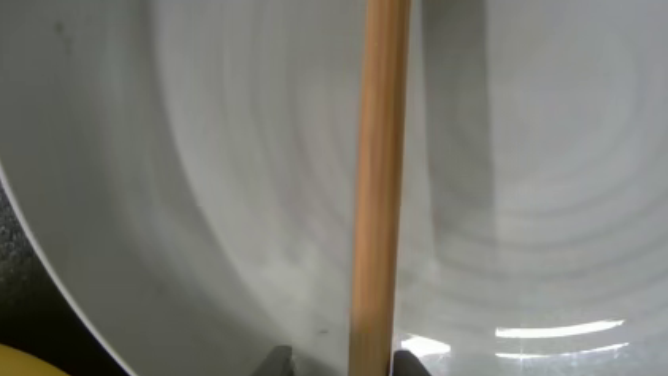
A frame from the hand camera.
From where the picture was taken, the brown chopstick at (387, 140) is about 8.4 centimetres away.
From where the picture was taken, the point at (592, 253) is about 10.1 centimetres away.
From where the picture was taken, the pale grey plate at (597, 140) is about 9.3 centimetres away.
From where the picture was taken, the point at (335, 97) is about 9.6 centimetres away.
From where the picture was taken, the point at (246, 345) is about 11.6 centimetres away.
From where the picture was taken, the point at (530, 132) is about 9.4 centimetres away.
